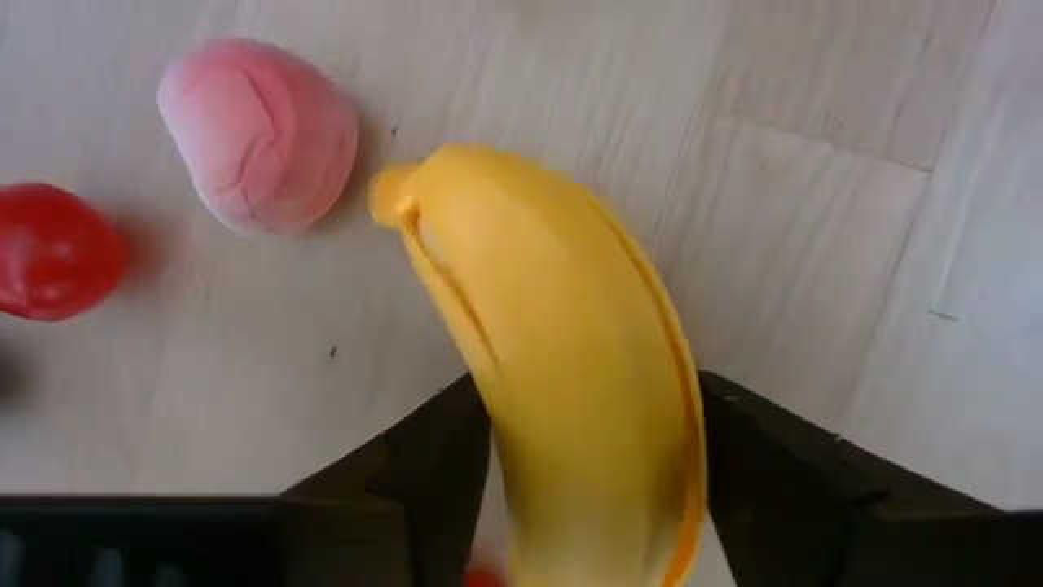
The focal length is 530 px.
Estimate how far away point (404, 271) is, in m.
0.091
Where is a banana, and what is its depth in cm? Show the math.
Pixel: (561, 375)
Endpoints: (481, 396), (678, 321)
Size in pixels = sqrt((678 - 481)**2 + (396 - 321)**2) = 211 px
Actual size ~ 3.1 cm
Distance = focal length * actual size / size in pixels = 530 * 3.1 / 211 = 7.8 cm
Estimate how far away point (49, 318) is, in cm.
8.6
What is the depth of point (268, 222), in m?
0.080
